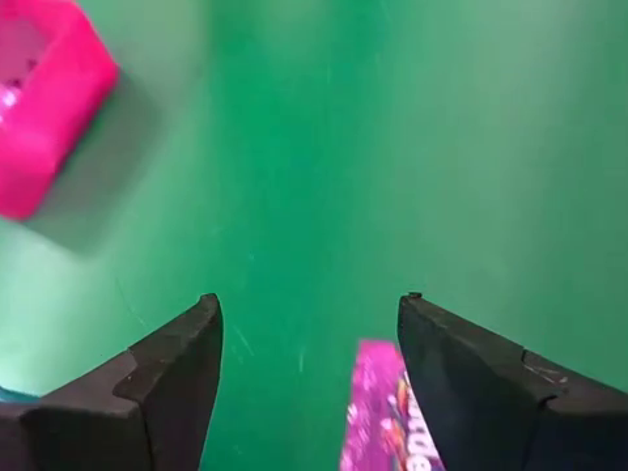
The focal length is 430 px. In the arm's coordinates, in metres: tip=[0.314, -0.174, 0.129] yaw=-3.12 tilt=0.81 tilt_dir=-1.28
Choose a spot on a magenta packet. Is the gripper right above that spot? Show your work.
Magenta packet: at (386, 412)
Going straight down, the gripper lands at: (360, 375)
Offset right in the picture ≈ 0.012 m
Offset up in the picture ≈ -0.019 m
Picture right, in the arm's axes = (cos(yaw), sin(yaw)) = (cos(-3.12), sin(-3.12)) = (-1.000, -0.022)
Picture up, in the arm's axes = (-sin(yaw), cos(yaw)) = (0.022, -1.000)
Move = offset right × picture right + offset up × picture up = 0.012 × (-1.000, -0.022) + (-0.019) × (0.022, -1.000) = (-0.012, 0.019) m
New position = tip + move = (0.314, -0.174) + (-0.012, 0.019) = (0.302, -0.155) m
Distance to move = √((-0.012)² + 0.019²) = 0.022 m
Lined up (within 0.02 m)? 0.022 ≥ 0.02, so no
